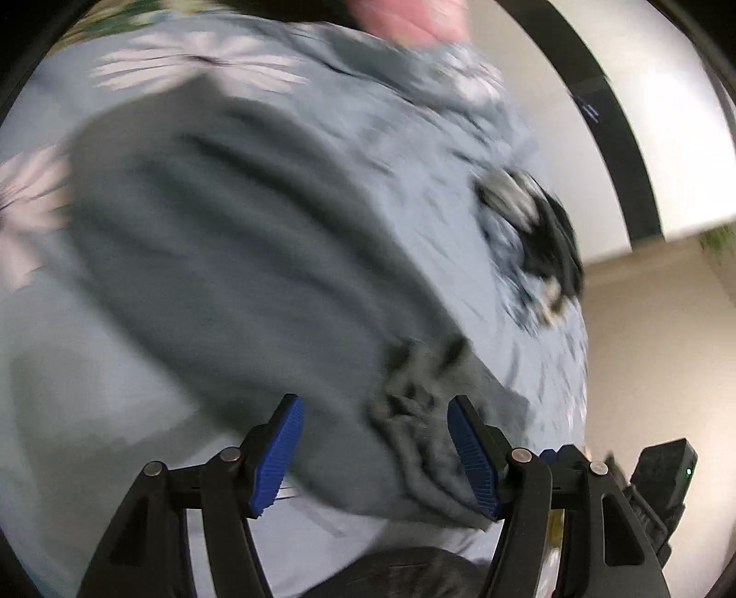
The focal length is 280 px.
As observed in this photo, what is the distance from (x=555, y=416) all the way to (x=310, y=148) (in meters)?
0.71

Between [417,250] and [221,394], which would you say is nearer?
[221,394]

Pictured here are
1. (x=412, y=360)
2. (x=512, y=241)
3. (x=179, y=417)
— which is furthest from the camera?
(x=512, y=241)

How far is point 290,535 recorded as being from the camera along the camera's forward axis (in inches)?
5.89

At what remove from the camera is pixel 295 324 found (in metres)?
0.17

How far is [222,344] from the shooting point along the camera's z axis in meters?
0.14

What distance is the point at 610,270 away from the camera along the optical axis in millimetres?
2374

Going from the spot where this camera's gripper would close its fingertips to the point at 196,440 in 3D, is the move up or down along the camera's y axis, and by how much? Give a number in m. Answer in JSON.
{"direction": "down", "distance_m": 0.034}

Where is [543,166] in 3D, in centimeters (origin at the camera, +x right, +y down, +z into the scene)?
(56.1, -51.2, 70.0)

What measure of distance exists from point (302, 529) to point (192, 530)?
3.13 inches

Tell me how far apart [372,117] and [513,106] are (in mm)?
668

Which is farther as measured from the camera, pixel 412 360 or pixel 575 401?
pixel 575 401

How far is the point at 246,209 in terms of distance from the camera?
0.481 ft

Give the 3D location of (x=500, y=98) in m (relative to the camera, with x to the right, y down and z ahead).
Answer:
(0.282, -0.494, 0.429)

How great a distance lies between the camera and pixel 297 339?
17.4cm

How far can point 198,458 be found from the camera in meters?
0.13

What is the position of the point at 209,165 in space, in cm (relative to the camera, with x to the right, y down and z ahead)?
(-9.6, -9.3, 12.7)

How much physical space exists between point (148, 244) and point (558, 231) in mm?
590

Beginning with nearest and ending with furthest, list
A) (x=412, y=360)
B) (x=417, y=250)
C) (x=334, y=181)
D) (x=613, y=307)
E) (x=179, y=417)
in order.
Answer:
(x=179, y=417), (x=334, y=181), (x=412, y=360), (x=417, y=250), (x=613, y=307)

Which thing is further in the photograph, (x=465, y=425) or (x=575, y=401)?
(x=575, y=401)

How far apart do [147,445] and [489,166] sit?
0.71 m

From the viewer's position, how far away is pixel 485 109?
442mm

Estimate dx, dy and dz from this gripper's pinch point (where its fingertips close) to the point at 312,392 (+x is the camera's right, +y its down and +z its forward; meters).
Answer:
(-0.037, 0.009, 0.040)

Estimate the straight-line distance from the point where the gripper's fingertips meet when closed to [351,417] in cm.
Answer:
6.3

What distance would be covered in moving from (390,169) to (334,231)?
0.15 meters

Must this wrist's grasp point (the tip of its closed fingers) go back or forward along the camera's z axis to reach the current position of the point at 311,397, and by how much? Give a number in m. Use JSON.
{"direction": "forward", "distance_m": 0.038}

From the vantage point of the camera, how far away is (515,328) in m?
0.47
